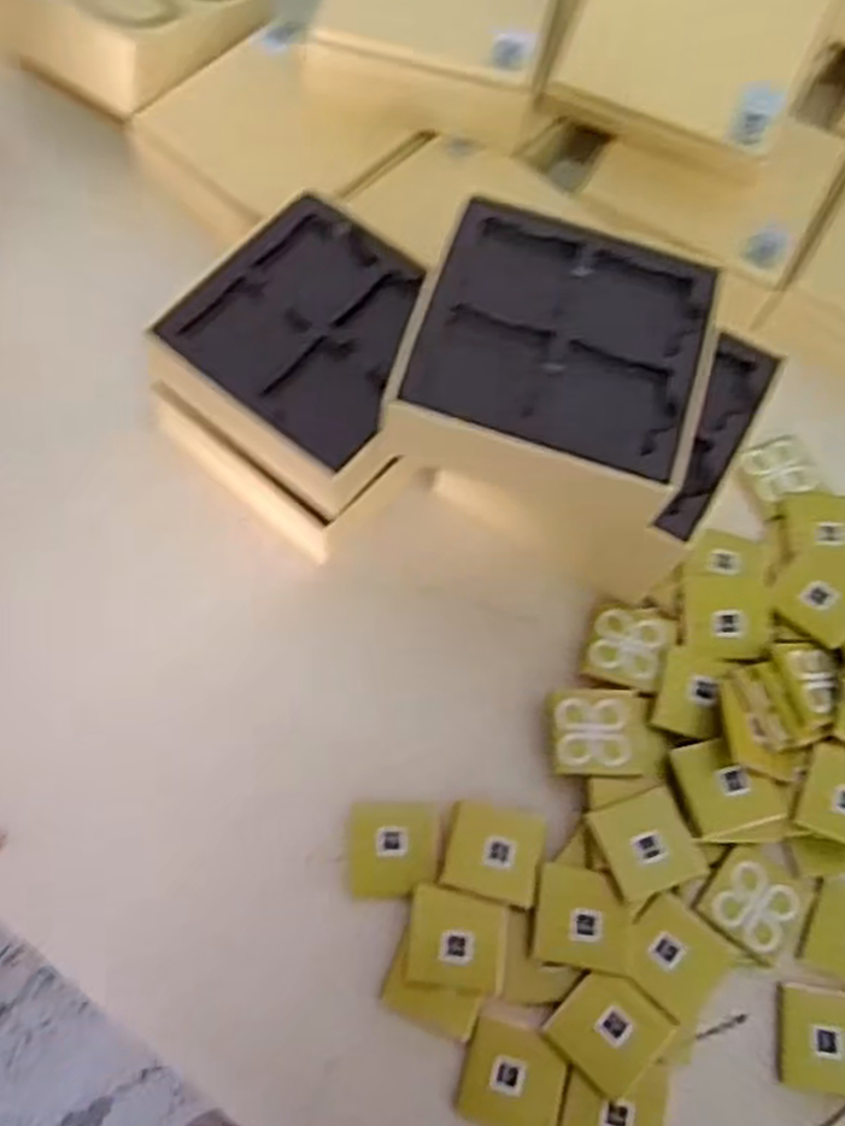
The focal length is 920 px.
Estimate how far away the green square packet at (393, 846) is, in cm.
36.1
